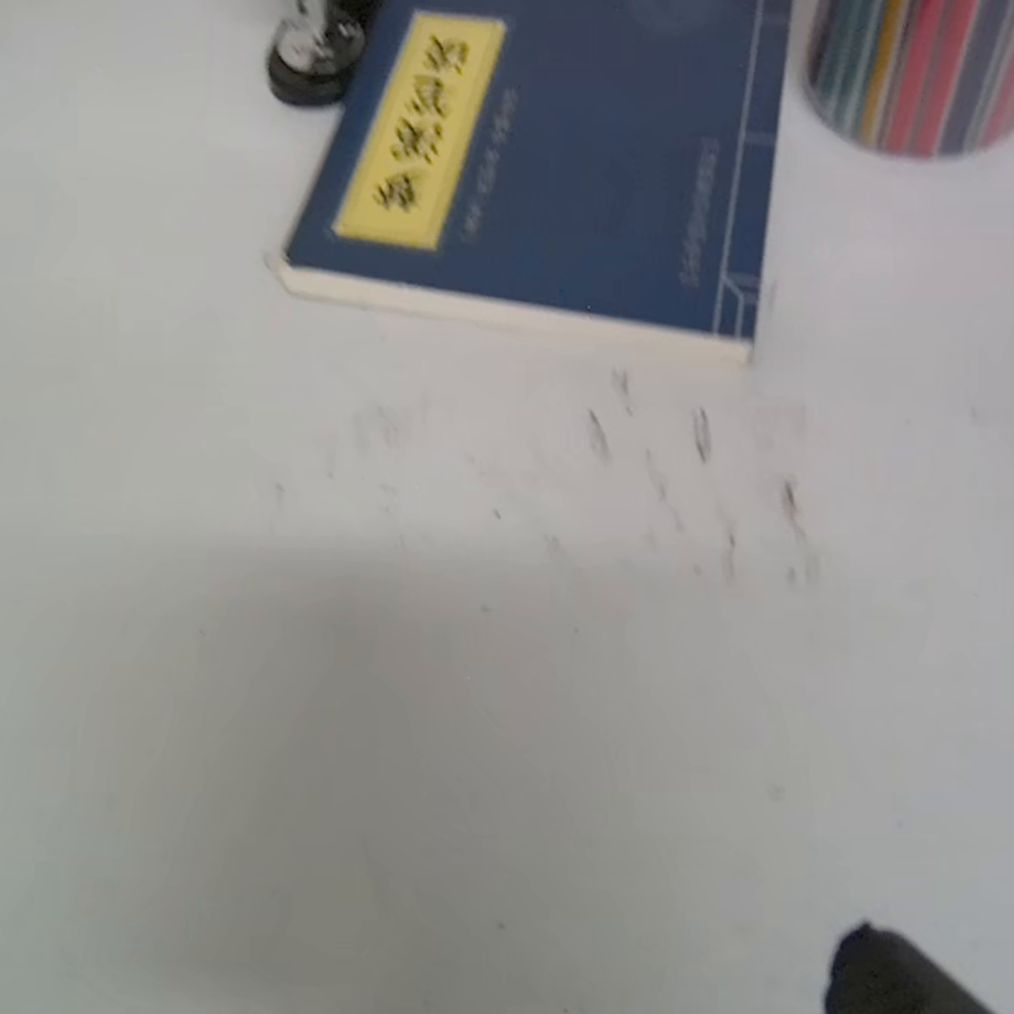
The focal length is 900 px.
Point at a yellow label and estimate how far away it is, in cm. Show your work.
Position in the image: (407, 176)
Opposite edges: (377, 115), (469, 145)
Apparent span = √((469 - 377)² + (145 - 115)²) = 97 px
Physical span ≈ 3.0 cm
Depth = focal length × physical span / apparent span = 900 × 3.0 / 97 = 27.8 cm
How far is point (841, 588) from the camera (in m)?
0.199
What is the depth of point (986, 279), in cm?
23.2
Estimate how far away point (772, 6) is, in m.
0.278
